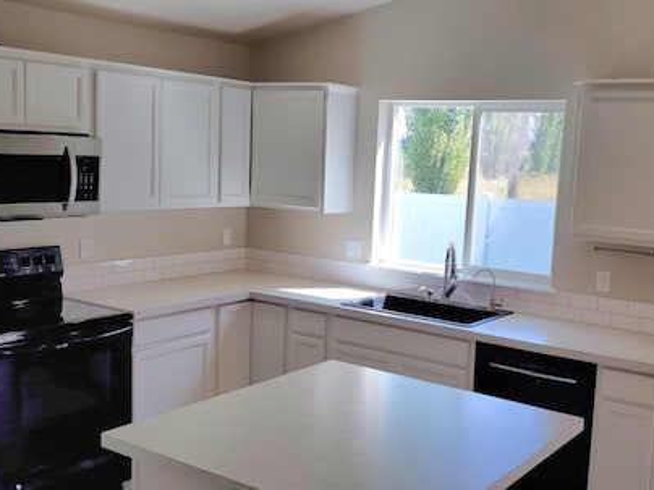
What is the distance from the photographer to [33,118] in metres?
3.49

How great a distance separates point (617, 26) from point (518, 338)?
1.55 metres

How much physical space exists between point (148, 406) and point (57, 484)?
0.59 m

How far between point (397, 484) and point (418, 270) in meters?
2.65

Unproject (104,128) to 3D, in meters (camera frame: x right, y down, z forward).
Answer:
(-1.07, -0.56, 3.84)

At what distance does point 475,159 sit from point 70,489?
2.57 m

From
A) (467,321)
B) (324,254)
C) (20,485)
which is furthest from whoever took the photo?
(324,254)

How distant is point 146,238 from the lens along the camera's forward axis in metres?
4.53

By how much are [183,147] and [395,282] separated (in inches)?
54.8

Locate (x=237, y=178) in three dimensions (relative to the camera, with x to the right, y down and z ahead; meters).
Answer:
(-0.52, -0.39, 4.60)

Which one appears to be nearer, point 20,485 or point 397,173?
point 20,485

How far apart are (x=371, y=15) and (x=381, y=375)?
2.50m

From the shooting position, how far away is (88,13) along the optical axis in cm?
403

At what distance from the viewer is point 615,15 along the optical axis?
3638 millimetres

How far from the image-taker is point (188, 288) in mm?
4344

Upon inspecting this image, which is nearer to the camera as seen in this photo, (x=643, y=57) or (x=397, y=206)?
(x=643, y=57)

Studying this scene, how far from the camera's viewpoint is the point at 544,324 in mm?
3774

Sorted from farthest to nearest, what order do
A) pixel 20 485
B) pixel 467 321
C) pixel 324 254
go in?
1. pixel 324 254
2. pixel 467 321
3. pixel 20 485

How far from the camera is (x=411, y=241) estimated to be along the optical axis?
179 inches

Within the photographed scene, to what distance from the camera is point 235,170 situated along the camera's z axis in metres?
4.58

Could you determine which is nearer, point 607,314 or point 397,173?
point 607,314

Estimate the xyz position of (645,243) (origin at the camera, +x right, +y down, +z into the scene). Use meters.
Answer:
(1.37, -0.01, 3.31)

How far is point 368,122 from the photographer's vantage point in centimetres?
456
